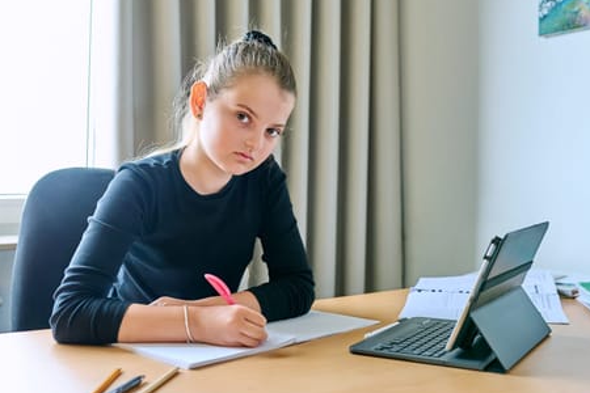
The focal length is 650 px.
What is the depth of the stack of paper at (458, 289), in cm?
126.3
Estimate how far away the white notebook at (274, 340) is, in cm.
92.7
